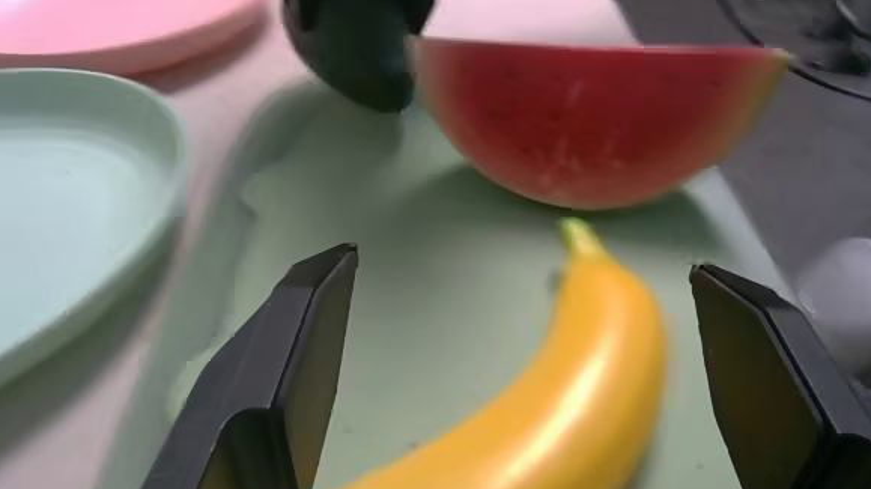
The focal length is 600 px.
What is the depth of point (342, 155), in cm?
27.6
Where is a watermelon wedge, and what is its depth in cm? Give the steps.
Position in the image: (570, 127)
Endpoints: (437, 121), (747, 131)
Apparent span = sqrt((747 - 437)**2 + (131 - 121)**2) = 310 px
Physical span ~ 11.7 cm
Depth = focal length * physical span / apparent span = 600 * 11.7 / 310 = 22.6 cm
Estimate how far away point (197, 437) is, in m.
0.073
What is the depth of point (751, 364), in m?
0.098
